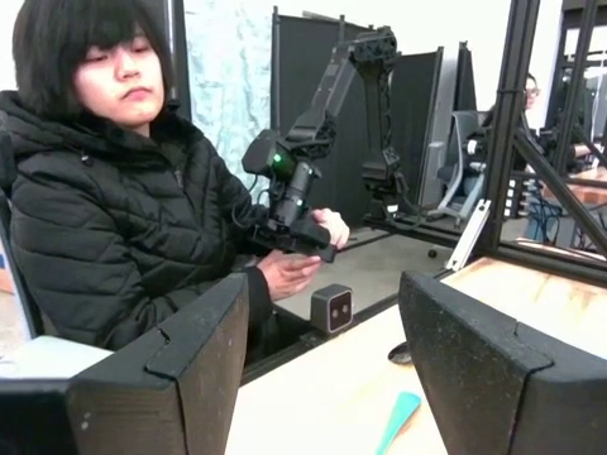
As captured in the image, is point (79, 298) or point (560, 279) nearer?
point (79, 298)

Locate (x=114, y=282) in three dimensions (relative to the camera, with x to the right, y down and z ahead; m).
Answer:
(-0.229, 0.066, 0.491)

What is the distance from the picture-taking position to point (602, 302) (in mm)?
620

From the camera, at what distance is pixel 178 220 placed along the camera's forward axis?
585 mm

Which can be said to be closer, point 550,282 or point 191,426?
point 191,426

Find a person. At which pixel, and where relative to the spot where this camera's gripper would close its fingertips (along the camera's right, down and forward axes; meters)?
(106, 215), offset (-0.256, -0.034, 0.404)

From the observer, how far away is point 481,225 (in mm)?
772

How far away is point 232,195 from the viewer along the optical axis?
690mm

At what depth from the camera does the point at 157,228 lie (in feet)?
1.83

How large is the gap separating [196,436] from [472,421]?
4.8cm

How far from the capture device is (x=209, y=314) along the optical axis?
81 millimetres

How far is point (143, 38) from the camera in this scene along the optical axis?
52.0 cm

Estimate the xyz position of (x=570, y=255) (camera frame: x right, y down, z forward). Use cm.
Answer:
(47.9, 5.1, 74.5)

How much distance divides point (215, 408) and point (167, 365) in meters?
0.02

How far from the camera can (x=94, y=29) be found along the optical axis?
485 mm

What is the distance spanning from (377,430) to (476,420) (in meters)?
0.31

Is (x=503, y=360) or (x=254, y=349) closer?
(x=503, y=360)

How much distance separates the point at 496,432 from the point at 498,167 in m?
0.78
